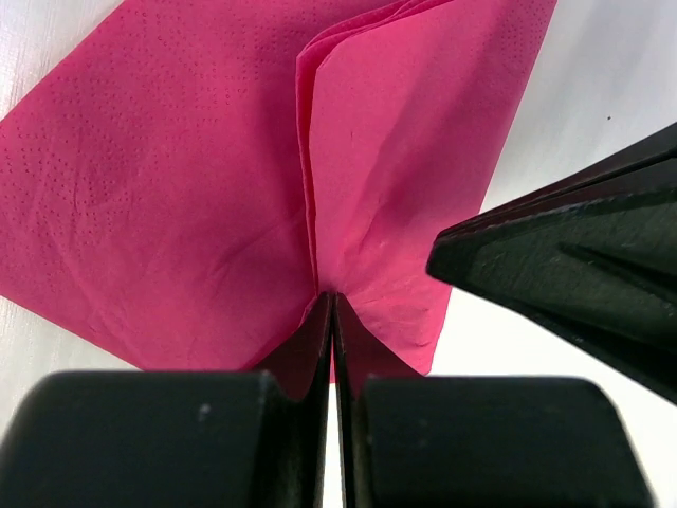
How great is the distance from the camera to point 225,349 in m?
0.14

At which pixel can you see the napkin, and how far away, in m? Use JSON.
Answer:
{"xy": [159, 191], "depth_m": 0.119}

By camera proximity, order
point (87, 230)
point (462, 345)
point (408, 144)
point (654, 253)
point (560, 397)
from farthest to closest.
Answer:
point (462, 345)
point (408, 144)
point (87, 230)
point (654, 253)
point (560, 397)

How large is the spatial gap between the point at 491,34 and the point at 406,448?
0.479ft

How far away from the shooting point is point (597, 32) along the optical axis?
6.42 inches

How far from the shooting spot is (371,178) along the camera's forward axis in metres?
0.14

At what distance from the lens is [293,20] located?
0.391 ft

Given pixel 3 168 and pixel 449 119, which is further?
pixel 449 119

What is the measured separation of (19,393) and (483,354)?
181 millimetres

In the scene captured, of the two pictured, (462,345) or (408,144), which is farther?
(462,345)

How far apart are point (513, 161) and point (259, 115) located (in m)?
0.10

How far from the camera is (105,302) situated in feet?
0.40

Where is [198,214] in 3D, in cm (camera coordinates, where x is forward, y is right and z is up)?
(12.5, -4.3, 1.3)

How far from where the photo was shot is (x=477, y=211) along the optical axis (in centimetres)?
15.9

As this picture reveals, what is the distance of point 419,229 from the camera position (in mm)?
152

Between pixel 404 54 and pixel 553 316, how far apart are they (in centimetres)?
8.9

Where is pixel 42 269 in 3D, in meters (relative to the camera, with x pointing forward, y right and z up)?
(0.114, -0.082, -0.004)

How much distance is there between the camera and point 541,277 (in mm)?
108
